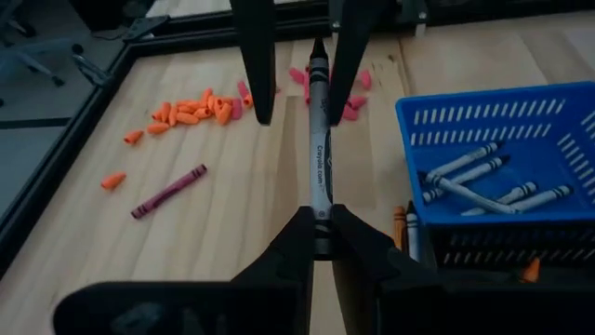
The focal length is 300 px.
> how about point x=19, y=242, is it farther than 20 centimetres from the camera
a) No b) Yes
b
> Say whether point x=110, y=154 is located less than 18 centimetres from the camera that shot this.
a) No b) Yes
a
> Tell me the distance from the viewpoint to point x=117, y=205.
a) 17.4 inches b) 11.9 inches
b
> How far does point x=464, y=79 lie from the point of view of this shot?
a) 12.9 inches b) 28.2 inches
a
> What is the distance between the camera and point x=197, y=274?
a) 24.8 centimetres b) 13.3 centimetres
a
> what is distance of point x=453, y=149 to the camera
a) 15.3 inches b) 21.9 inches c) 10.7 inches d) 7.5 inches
c
